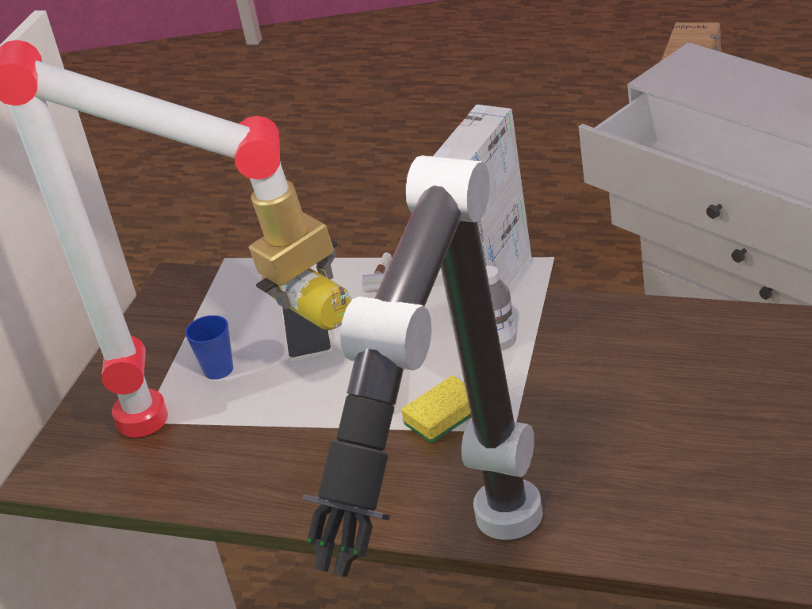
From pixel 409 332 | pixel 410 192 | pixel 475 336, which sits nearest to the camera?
pixel 409 332

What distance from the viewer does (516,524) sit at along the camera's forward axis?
2.067 m

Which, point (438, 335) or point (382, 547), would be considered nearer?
point (382, 547)

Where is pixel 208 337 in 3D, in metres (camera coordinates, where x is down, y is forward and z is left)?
(0.051, 2.464, 0.304)

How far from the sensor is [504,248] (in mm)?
2457

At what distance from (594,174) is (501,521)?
134.3cm

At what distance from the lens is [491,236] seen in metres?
2.406

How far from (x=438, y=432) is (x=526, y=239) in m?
0.418

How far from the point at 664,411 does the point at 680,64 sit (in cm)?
129.4

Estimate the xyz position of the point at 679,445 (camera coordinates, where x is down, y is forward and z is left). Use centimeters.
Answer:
(19.1, 217.9, -37.2)

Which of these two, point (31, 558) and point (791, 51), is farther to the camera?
point (791, 51)

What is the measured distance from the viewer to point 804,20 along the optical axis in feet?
16.116

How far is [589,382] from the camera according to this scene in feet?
7.586

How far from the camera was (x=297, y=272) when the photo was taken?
2223 mm

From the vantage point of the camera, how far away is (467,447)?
2025 mm

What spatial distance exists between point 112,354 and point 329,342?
0.349 meters

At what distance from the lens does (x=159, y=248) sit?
4.452 metres
